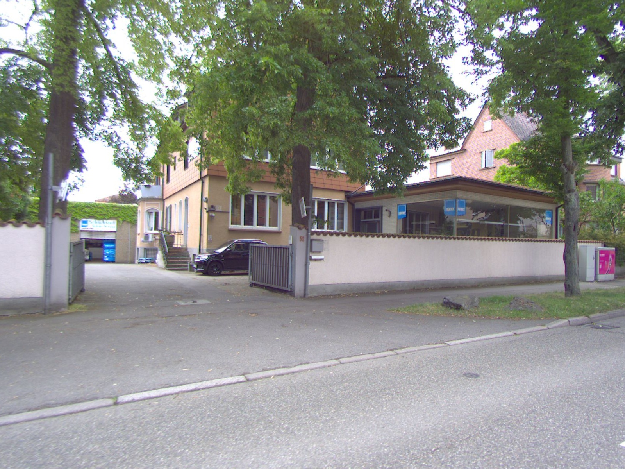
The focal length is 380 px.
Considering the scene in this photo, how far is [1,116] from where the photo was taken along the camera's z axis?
8.52 m

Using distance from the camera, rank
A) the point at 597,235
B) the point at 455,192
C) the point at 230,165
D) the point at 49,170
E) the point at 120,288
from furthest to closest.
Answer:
the point at 597,235 > the point at 455,192 > the point at 230,165 > the point at 120,288 > the point at 49,170

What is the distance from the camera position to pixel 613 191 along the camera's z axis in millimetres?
21774

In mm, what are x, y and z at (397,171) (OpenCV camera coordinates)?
(2302, -1639, 10485)

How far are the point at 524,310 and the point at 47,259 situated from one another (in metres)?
10.1

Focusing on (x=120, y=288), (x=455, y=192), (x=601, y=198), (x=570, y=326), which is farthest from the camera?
(x=601, y=198)

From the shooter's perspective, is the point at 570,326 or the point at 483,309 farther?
the point at 483,309

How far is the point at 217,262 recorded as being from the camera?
54.8ft

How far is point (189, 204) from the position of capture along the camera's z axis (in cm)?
2139

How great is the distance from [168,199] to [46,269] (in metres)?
20.5

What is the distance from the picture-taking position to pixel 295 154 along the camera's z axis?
1191 cm

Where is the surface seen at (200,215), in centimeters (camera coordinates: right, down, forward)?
(-560, -91, 1921)

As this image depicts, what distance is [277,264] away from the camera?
1108 cm

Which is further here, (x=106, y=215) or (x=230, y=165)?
(x=106, y=215)

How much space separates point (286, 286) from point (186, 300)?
283cm

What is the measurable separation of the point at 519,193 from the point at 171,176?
21025 mm

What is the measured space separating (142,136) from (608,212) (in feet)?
78.5

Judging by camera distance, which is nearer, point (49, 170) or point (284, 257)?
point (49, 170)

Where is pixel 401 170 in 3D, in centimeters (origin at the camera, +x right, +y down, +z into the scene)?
(239, -165, 1030)

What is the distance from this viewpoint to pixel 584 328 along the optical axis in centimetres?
756

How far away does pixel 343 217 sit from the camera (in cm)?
2279

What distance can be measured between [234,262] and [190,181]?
676 centimetres

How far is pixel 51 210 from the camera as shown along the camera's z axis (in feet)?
25.1
